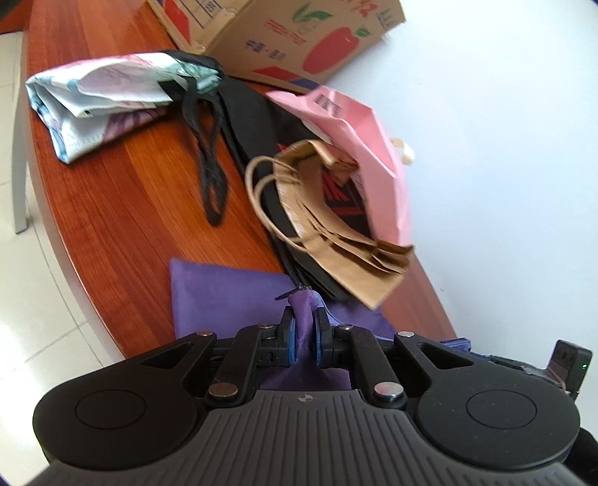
<question>In three-dimensional space, how far apart are the spot at pixel (96, 253) and the spot at pixel (146, 265)?
[A] 0.026 metres [B] 0.041 metres</question>
<answer>B</answer>
<question>Give me the range from the camera to the spot at pixel (456, 164).
[A] 0.621 metres [B] 0.378 metres</question>
<answer>A</answer>
<question>depth check: the spot at pixel (470, 50) beyond the spot at pixel (96, 253)?
[A] No [B] Yes</question>
<answer>B</answer>
<question>depth of the spot at pixel (534, 295)
[A] 0.606 metres [B] 0.420 metres</question>
<answer>A</answer>
<question>Find the depth of the spot at pixel (476, 270).
[A] 0.987 metres [B] 0.674 metres</question>
<answer>B</answer>
<question>How far is it from the spot at pixel (476, 270) over to the spot at pixel (470, 50)?
[A] 1.186 metres [B] 0.586 metres</question>
<answer>B</answer>
